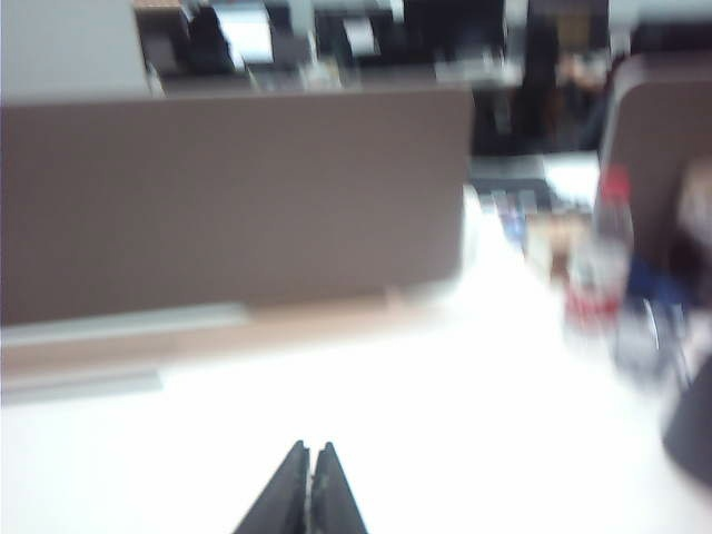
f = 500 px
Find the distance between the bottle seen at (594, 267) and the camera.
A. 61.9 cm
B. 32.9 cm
A. 61.9 cm
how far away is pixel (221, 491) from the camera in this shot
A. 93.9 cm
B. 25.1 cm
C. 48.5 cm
C. 48.5 cm
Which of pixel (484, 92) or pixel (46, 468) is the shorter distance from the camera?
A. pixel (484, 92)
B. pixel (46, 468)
B. pixel (46, 468)
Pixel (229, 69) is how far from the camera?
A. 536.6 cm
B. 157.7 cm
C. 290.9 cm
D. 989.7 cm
C. 290.9 cm
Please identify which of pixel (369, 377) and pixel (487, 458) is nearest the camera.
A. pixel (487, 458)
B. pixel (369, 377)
A. pixel (487, 458)
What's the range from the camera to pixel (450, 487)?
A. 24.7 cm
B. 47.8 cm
B. 47.8 cm
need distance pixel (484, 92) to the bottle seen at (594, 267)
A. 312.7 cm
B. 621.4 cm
A. 312.7 cm
